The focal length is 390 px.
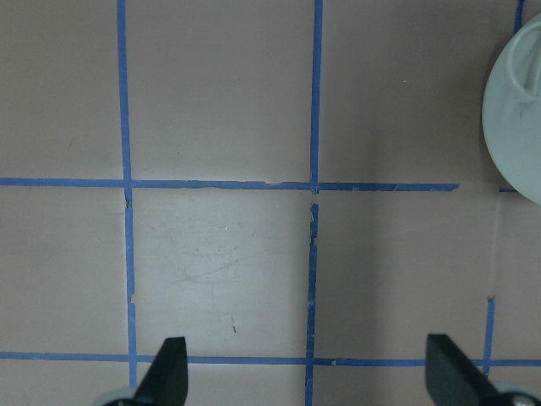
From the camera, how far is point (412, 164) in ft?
1.63

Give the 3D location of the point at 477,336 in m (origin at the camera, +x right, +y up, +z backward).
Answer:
(0.274, -0.181, -0.526)

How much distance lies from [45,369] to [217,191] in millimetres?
347

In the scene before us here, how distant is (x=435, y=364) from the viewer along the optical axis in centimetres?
13.7

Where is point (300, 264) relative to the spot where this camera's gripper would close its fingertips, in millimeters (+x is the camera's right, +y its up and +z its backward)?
(23, -23, -354)

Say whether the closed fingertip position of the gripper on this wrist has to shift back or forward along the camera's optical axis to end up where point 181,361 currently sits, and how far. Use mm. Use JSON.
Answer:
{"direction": "back", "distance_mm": 22}

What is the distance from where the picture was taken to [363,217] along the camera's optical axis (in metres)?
0.51

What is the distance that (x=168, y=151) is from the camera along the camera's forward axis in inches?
19.53

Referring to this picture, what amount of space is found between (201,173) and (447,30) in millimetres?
350

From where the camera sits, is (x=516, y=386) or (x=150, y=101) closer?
(x=150, y=101)

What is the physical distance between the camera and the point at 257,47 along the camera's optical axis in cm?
47.8

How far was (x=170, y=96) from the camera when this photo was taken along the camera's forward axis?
48.7 cm

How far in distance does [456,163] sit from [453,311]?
19.7 cm

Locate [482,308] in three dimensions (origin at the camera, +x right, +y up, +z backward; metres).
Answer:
(0.278, -0.142, -0.521)

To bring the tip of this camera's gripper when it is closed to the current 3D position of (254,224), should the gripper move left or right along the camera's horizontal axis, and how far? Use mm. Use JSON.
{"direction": "left", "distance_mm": 37}

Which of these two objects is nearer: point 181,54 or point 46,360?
point 181,54

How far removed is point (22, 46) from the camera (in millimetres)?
479

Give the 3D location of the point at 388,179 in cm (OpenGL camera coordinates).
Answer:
(14.6, 2.9, -49.9)

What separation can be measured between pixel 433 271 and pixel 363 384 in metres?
0.18

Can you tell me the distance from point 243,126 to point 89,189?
0.21 meters

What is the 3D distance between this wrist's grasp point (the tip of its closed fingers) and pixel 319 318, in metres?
0.38

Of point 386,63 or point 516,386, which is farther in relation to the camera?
point 516,386

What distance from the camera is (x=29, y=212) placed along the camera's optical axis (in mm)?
507

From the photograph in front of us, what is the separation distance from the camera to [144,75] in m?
0.48

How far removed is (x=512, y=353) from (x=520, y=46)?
393 millimetres
